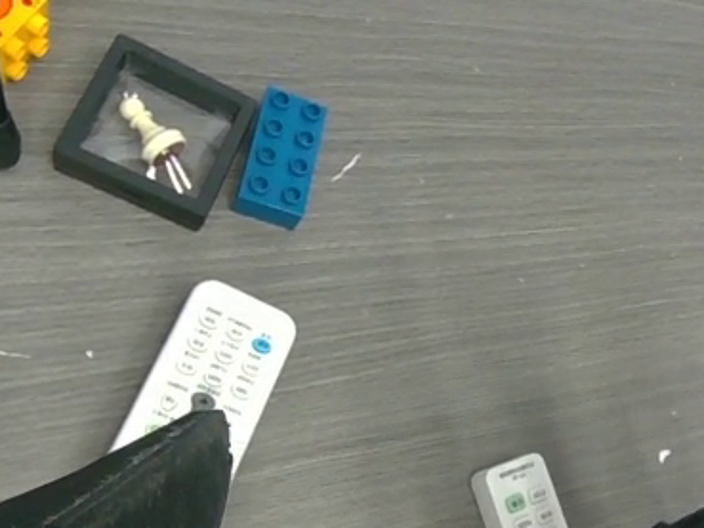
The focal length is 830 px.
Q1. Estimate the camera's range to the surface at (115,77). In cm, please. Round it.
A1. 41

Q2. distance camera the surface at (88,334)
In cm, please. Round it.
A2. 38

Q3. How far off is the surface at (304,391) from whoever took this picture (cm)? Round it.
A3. 40

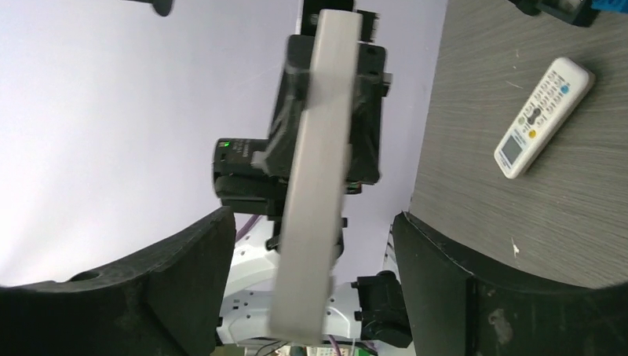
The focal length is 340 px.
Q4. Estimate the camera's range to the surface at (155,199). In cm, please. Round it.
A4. 74

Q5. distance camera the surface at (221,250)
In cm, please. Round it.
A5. 13

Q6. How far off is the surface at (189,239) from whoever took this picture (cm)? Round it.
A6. 11

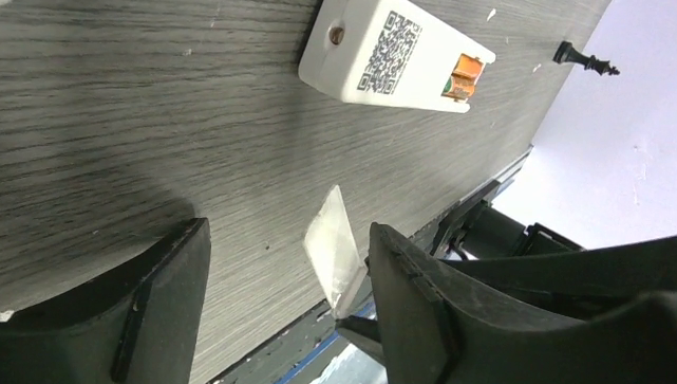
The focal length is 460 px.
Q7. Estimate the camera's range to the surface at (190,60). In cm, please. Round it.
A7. 11

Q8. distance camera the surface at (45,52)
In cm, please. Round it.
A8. 8

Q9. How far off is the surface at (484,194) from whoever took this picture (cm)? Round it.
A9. 59

